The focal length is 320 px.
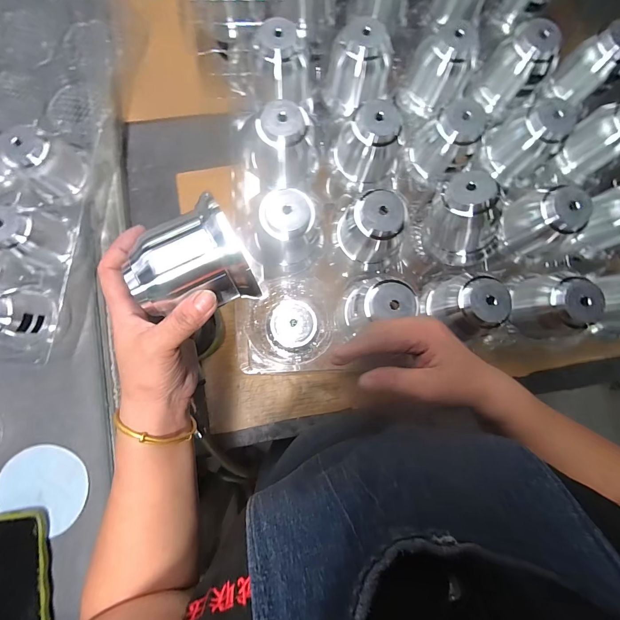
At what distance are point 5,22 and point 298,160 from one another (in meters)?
0.540

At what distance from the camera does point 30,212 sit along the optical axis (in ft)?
1.348

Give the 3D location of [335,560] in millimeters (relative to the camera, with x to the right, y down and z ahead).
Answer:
(14, 132, 167)

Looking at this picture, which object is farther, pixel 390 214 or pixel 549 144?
pixel 549 144

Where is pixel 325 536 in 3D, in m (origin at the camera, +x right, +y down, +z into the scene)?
(0.009, 0.126, 0.177)

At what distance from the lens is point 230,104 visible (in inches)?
21.13

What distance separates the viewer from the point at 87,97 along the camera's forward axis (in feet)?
1.640

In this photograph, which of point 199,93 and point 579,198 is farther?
point 199,93

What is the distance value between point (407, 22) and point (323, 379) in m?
0.553

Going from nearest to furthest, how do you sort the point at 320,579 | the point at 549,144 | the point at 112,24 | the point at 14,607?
the point at 320,579 < the point at 549,144 < the point at 14,607 < the point at 112,24

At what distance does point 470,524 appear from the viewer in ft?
0.555

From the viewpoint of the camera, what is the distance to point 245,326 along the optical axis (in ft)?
1.312

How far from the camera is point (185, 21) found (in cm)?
47.3

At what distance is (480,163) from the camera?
1.472ft

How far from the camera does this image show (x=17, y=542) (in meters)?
0.446

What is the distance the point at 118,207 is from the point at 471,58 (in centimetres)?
52.4

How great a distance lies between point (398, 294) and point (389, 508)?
0.664 ft

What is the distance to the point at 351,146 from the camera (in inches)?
14.94

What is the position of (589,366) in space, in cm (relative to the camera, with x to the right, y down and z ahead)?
(46.6, 9.5, 53.0)

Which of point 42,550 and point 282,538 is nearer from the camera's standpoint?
point 282,538

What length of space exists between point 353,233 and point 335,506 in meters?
0.270

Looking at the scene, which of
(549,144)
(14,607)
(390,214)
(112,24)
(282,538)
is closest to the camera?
(282,538)

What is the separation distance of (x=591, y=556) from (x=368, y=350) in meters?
0.161
